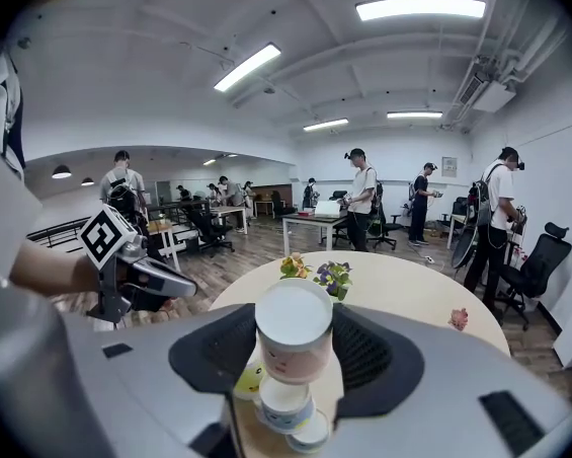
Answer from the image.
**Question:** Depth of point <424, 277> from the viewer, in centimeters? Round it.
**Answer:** 51 cm

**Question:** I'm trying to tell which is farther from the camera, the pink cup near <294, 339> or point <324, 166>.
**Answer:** point <324, 166>

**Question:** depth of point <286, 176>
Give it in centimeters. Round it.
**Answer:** 581 cm

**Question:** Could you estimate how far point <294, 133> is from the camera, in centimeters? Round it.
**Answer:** 500 cm

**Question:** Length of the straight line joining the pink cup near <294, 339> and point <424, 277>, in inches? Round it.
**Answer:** 30 in

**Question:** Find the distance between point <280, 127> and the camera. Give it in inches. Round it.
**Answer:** 179 in

